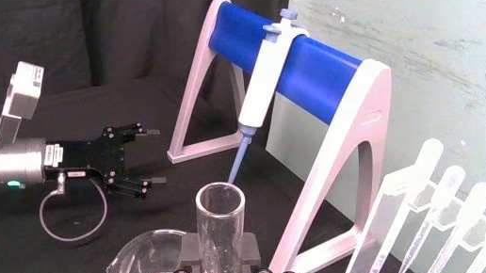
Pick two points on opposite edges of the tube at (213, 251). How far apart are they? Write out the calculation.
Real span ≈ 1.6 cm
Edge pixels: (199, 251), (240, 251)
Span in pixels = 240 − 199 = 41 px
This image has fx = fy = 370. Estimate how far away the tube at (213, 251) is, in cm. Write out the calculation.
Distance = focal length × real span ÷ span in pixels = 370 × 1.6 ÷ 41 = 14.4 cm
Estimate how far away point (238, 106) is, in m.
0.66
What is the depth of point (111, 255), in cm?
47.6
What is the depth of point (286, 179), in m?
0.62
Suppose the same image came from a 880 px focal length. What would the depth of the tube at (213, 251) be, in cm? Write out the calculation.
Distance = focal length × real span ÷ span in pixels = 880 × 1.6 ÷ 41 = 34.3 cm
